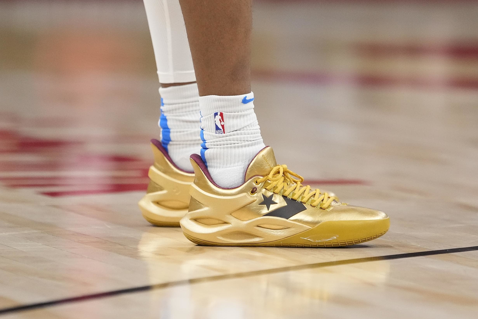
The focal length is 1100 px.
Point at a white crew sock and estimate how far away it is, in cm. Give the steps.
Pixel: (229, 136)
Opposite edges: (228, 96), (230, 187)
Size in pixels = √((230 − 228)² + (187 − 96)²) = 91 px
Physical size ≈ 13.8 cm
Depth = focal length × physical size / size in pixels = 1100 × 13.8 / 91 = 166.8 cm
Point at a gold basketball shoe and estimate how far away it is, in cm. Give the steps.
Pixel: (273, 211)
Opposite edges: (190, 202), (389, 224)
Size in pixels = √((389 − 190)² + (224 − 202)²) = 200 px
Physical size ≈ 30.1 cm
Depth = focal length × physical size / size in pixels = 1100 × 30.1 / 200 = 165.6 cm
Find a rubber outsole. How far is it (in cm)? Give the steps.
Pixel: (309, 236)
Opposite edges: (186, 237), (388, 228)
Size in pixels = √((388 − 186)² + (237 − 228)²) = 202 px
Physical size ≈ 30.0 cm
Depth = focal length × physical size / size in pixels = 1100 × 30.0 / 202 = 163.4 cm
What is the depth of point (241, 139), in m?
1.68
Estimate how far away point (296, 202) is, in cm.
165.7
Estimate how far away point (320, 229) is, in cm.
163.5
